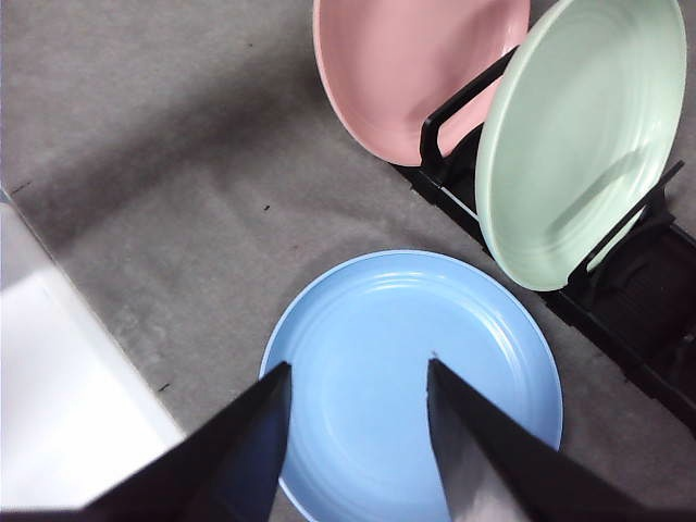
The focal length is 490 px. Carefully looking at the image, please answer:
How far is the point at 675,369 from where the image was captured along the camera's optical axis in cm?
32.8

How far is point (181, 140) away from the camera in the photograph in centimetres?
43.7

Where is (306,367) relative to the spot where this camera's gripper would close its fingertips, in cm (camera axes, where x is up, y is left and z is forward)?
(-4.7, 3.7, 22.6)

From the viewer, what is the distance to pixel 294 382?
1.130 ft

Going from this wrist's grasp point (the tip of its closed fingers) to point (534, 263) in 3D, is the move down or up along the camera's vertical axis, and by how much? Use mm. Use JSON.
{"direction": "up", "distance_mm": 27}

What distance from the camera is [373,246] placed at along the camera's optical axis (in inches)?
15.49

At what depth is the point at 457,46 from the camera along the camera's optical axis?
0.40 meters

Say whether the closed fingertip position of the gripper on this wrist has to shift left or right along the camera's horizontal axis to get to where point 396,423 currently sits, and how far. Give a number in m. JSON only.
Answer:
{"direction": "right", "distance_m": 0.026}

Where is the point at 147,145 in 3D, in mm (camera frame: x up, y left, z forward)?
(101, 185, 435)

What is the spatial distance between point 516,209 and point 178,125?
30.4 cm

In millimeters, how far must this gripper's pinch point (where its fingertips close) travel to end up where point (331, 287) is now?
236

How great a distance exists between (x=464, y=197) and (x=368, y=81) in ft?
0.38

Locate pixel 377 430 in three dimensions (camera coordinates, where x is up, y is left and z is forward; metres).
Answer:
(-0.116, -0.014, 0.333)

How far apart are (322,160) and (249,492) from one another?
361 mm

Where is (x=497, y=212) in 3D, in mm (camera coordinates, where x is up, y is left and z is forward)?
(28, -83, 290)

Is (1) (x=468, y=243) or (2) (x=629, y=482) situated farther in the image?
(1) (x=468, y=243)

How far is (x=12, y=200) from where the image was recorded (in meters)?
0.42

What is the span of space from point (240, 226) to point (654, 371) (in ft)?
1.05

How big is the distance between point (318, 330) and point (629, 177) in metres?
0.26

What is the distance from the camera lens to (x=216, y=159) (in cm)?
42.8

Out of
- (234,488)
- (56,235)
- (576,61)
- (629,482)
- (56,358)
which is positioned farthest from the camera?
(56,235)

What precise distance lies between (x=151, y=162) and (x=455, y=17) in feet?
0.92

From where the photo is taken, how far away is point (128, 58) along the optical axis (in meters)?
0.47

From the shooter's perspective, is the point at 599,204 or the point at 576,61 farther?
the point at 599,204

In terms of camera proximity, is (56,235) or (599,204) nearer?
(599,204)

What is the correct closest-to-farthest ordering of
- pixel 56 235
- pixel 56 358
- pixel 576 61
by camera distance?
pixel 576 61 < pixel 56 358 < pixel 56 235

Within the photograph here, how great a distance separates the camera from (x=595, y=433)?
0.34 m
